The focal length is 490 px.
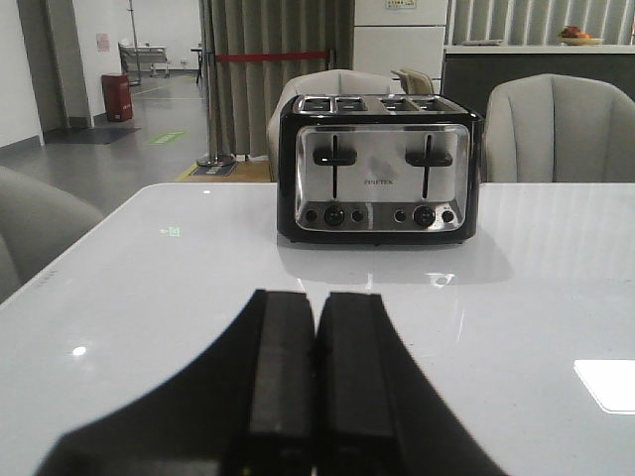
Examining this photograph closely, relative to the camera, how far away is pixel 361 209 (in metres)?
0.625

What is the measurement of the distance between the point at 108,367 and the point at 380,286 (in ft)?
0.934

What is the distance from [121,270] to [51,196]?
0.683 ft

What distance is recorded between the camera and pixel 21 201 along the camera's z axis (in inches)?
26.02

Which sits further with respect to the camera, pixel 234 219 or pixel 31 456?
pixel 234 219

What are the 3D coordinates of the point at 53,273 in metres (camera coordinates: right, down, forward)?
(-0.315, 0.068, 0.582)

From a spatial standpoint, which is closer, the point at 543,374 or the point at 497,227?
the point at 543,374

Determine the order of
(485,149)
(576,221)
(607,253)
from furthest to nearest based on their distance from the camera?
1. (485,149)
2. (576,221)
3. (607,253)

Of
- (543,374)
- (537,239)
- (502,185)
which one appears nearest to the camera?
(543,374)

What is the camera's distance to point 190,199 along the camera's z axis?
2.763 ft

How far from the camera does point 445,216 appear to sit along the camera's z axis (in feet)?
2.039

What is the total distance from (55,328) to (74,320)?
0.061ft

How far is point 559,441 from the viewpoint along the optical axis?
336 mm

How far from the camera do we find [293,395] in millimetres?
79

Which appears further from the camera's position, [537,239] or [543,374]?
[537,239]

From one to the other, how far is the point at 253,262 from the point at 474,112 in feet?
1.093

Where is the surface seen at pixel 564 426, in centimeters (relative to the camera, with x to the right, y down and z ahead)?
(17.4, 15.0, 34.8)

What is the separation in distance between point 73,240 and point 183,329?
334mm

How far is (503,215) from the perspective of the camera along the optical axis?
764mm

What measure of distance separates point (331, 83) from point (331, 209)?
1.001 metres

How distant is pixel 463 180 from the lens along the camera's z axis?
0.610m

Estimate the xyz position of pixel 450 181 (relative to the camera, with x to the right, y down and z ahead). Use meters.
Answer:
(0.166, -0.043, 0.611)

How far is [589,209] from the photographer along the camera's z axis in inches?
30.88
